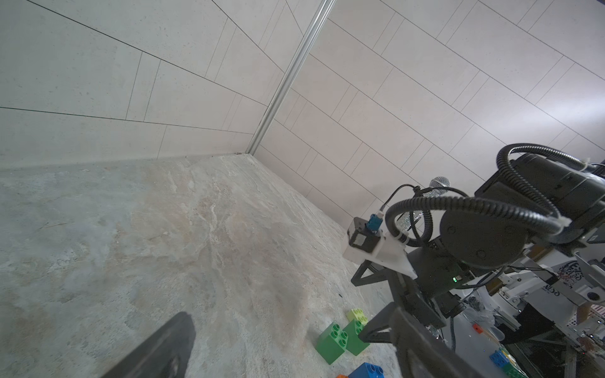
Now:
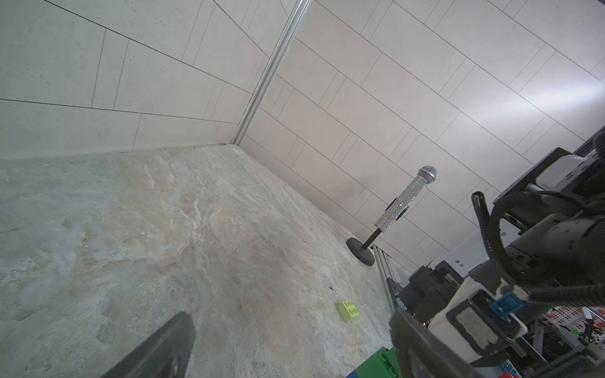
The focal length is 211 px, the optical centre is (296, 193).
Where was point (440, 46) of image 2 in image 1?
[453, 59]
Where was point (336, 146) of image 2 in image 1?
[348, 156]
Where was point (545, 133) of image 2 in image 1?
[566, 145]
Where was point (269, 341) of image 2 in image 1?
[278, 340]
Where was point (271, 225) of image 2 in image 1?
[283, 231]
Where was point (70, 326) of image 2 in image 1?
[103, 311]
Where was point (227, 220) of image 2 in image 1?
[241, 224]
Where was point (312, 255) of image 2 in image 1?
[321, 262]
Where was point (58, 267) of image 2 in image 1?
[94, 259]
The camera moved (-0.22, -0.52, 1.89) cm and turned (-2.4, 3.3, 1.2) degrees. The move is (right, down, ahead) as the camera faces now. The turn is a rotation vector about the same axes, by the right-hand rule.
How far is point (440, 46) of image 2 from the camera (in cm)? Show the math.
In image 1: (453, 59)
Lens distortion: small, but non-square pixels can throw off triangulation
Depth ≈ 66.9 cm
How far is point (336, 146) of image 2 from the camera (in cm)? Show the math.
In image 1: (348, 156)
Lens distortion: small
Corrected for the turn = (348, 156) rotated by (2.4, -3.3, -1.2) degrees = (335, 146)
Parallax in x = 335 - 336 = -1 px, too small to triangulate
Depth ≈ 81.5 cm
